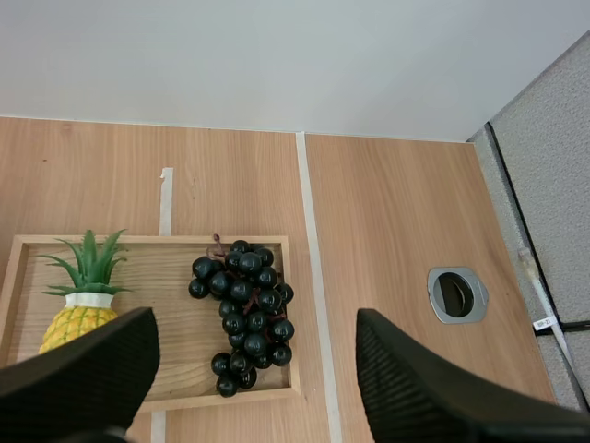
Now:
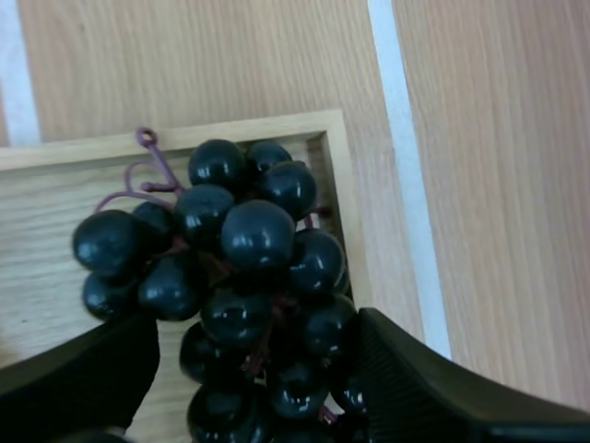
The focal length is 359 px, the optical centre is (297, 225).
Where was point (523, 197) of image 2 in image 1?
[365, 280]
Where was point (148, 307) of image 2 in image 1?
[212, 287]
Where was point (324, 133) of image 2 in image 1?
[280, 244]
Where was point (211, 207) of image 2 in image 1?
[237, 256]
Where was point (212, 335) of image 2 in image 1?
[237, 295]
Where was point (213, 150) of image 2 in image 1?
[241, 243]
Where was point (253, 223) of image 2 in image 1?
[255, 260]
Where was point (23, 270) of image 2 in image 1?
[157, 282]
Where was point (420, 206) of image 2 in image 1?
[319, 279]
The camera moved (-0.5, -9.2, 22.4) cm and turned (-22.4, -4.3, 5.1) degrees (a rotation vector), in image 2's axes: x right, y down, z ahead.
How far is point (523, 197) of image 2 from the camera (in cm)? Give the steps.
Same point in image 1: (365, 280)
Lens distortion: small
With the camera's turn undone = (365, 280) rotated by (22.4, 4.3, -5.1) degrees = (394, 129)
Disparity in x = 394 - 523 = -129 px
Pixels from centre = 394 - 297 = 97 px
Depth = (focal length × move right - pixels from centre × move ahead) / disparity = (359 × (-0.5) - 97 × 22.4) / (-129) = (-179.5 - 2172.8) / (-129) = -2352.3 / (-129) = 18.2 cm
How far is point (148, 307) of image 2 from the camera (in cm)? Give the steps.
Same point in image 1: (212, 287)
Lens distortion: small
With the camera's turn undone = (212, 287) rotated by (22.4, 4.3, -5.1) degrees = (239, 151)
Disparity in y = 151 - 307 = -156 px
Pixels from centre = 151 - 225 = -74 px
Depth = (focal length × move down - pixels from centre × move ahead) / disparity = (359 × (-9.2) - (-74) × 22.4) / (-156) = (-3302.8 - (-1657.6)) / (-156) = -1645.2 / (-156) = 10.5 cm
